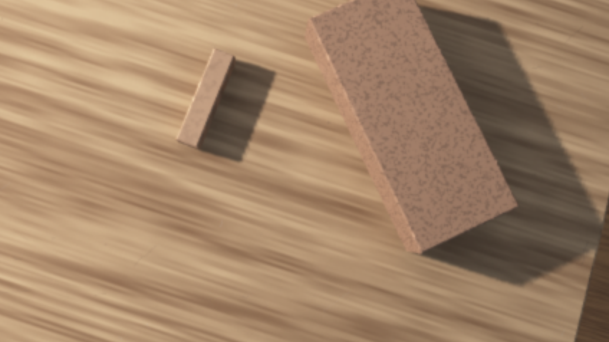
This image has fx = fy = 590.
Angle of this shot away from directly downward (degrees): 6
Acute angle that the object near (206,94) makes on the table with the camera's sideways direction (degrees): 69
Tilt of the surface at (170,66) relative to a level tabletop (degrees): 0
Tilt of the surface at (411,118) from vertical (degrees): 90
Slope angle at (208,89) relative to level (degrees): 0
